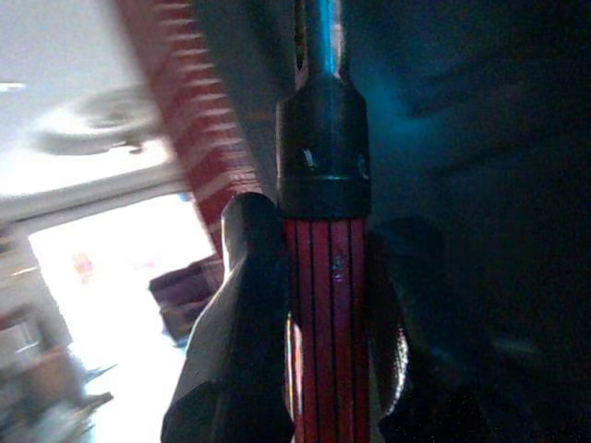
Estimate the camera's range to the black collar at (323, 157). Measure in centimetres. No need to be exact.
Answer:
about 8 cm
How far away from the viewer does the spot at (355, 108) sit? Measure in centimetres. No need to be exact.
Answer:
about 8 cm
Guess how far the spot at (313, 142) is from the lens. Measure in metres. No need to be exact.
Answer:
about 0.08 m
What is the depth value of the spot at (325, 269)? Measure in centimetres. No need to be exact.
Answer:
about 9 cm
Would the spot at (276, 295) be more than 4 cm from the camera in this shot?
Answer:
yes
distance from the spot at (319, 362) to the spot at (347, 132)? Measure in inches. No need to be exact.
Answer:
about 2 in
